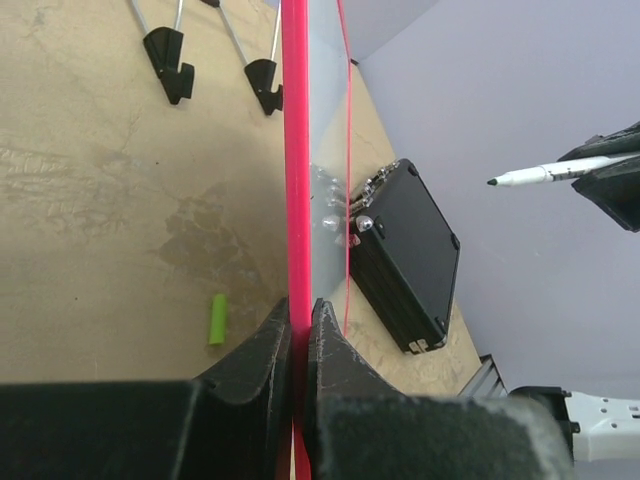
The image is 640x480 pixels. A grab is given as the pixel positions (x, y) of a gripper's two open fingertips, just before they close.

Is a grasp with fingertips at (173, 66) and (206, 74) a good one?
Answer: No

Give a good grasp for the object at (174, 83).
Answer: [[128, 45], [205, 113]]

